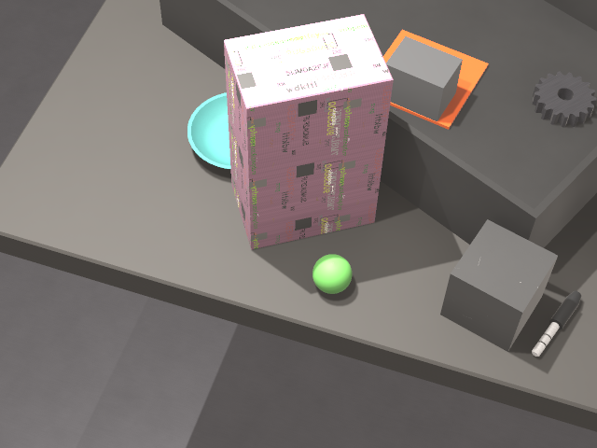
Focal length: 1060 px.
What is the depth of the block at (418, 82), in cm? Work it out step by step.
Actual span ≈ 5.3 cm
Endpoints: (408, 108), (433, 47)
Span in pixels = √((433 - 408)² + (108 - 47)²) = 66 px
Depth = focal length × actual span / span in pixels = 1060 × 5.3 / 66 = 85.1 cm
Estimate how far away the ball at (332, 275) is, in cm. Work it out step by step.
Actual span ≈ 2.8 cm
Endpoints: (332, 254), (332, 293)
Span in pixels = 293 - 254 = 39 px
Depth = focal length × actual span / span in pixels = 1060 × 2.8 / 39 = 76.1 cm
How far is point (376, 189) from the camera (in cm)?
77.4
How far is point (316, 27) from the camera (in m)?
0.704
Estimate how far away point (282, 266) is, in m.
0.785
